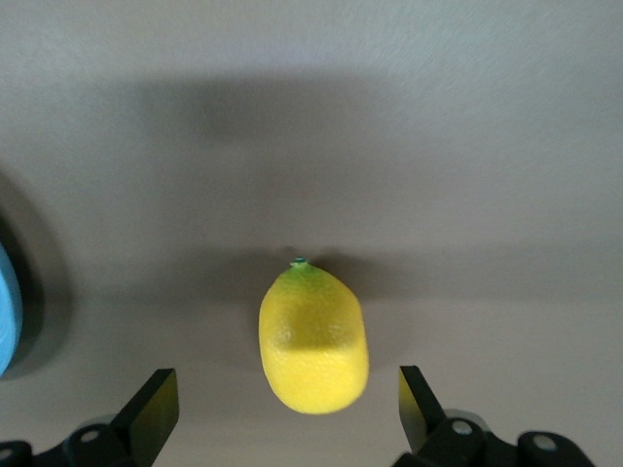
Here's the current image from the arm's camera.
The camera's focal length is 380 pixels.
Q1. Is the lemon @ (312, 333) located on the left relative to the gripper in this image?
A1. no

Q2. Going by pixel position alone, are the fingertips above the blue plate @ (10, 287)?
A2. no

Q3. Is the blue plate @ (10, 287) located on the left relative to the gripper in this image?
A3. yes

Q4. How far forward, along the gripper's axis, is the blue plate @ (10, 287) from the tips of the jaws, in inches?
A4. 2.7

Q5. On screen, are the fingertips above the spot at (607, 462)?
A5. yes

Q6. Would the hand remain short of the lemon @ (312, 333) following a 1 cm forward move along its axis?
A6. yes

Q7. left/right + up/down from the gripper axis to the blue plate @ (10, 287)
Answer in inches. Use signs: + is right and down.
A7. -6.8, -0.8

